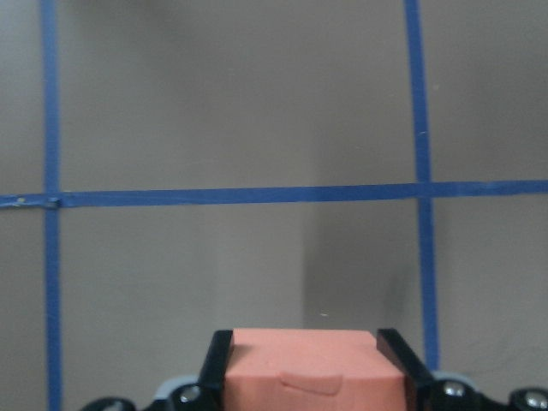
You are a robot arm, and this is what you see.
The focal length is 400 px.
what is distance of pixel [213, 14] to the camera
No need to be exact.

Roughly 26 cm from the viewpoint.

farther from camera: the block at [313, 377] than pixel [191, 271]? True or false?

false

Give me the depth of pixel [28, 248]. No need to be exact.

26 cm from the camera.

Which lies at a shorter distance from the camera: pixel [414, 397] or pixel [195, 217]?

Pixel [414, 397] is in front.

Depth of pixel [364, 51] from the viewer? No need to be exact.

Pixel [364, 51] sits about 26 cm away.

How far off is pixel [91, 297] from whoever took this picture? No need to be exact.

It's about 25 cm away.

